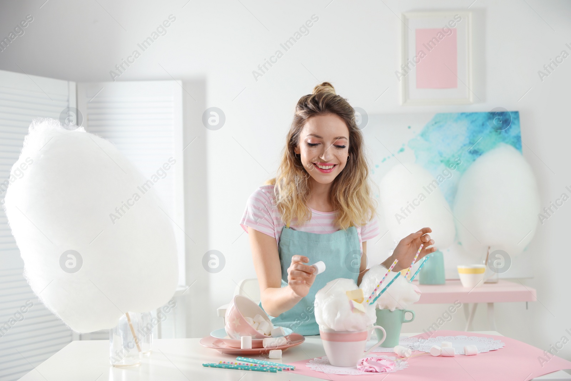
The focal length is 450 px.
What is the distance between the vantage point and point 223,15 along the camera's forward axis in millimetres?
2920

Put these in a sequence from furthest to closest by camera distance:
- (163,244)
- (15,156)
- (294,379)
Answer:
1. (15,156)
2. (163,244)
3. (294,379)

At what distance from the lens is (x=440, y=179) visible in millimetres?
2793

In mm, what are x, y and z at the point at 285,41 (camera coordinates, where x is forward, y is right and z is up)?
(2904, 1, 973)

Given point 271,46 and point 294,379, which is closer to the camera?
point 294,379

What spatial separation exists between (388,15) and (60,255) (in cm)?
257

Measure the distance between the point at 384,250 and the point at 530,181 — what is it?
100 centimetres

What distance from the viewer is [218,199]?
2.90 m

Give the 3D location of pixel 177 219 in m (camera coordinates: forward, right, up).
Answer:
(2.87, -0.70, -0.19)

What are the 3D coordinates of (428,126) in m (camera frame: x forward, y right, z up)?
(2.82, 0.90, 0.41)

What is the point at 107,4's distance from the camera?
2.94 meters

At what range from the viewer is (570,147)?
2.80 metres

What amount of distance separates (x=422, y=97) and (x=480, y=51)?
49 centimetres

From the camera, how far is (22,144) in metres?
2.66

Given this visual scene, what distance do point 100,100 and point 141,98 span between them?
0.91 ft

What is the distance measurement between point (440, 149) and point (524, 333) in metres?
1.26

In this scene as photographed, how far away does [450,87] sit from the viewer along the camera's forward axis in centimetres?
285

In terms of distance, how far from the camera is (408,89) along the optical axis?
2.85 meters

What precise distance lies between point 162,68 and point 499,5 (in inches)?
87.4

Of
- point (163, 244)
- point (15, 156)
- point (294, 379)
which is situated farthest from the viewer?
point (15, 156)

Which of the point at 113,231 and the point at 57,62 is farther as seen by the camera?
the point at 57,62

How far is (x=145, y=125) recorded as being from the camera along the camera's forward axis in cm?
289
